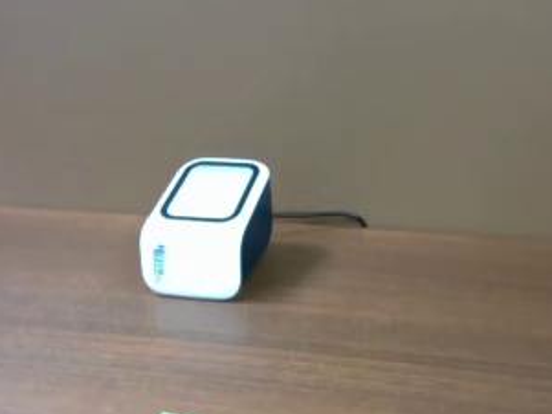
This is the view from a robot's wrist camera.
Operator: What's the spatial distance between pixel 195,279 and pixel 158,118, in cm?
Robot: roughly 22.2 centimeters
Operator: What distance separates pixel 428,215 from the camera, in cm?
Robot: About 61.0 centimeters.
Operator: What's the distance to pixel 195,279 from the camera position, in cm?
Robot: Looks like 51.2 centimeters.
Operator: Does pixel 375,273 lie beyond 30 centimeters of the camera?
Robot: Yes
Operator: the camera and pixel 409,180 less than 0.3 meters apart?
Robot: No
